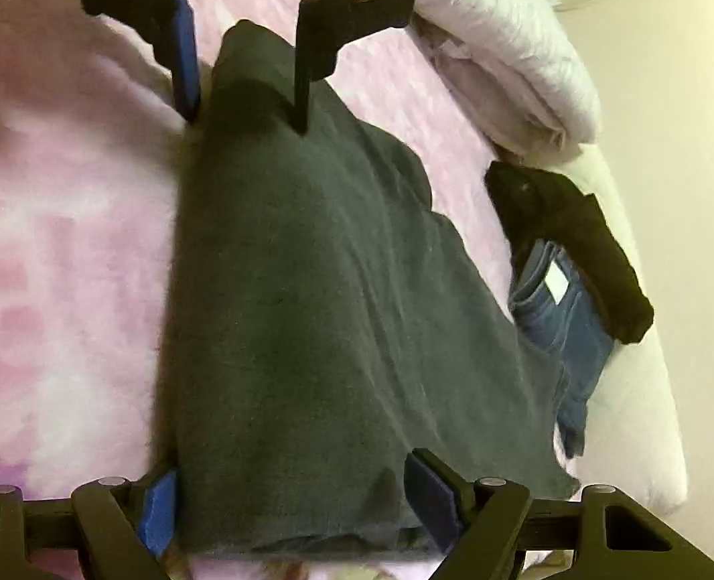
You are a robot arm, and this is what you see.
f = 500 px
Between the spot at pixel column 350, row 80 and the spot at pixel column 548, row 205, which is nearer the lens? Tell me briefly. The spot at pixel column 350, row 80, it seems.
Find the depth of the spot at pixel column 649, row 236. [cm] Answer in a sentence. I'd estimate 108.4 cm.
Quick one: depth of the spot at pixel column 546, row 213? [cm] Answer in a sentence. That's 83.4 cm.
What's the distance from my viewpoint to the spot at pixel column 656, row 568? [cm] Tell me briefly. Around 5.5 cm.
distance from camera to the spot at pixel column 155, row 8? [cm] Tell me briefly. Roughly 14.2 cm from the viewpoint.
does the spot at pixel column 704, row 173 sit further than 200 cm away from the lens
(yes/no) No
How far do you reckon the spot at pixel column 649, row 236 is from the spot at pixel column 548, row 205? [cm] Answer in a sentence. I'd say 46.5 cm.
